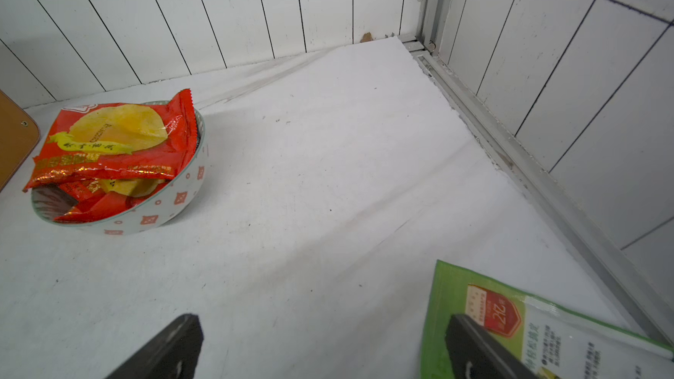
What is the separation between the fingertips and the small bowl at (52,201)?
approx. 183 millimetres

